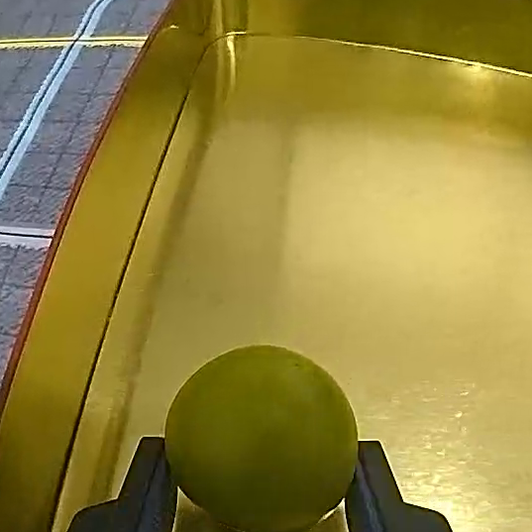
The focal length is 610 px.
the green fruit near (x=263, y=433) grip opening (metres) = 0.035
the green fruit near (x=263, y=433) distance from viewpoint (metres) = 0.099
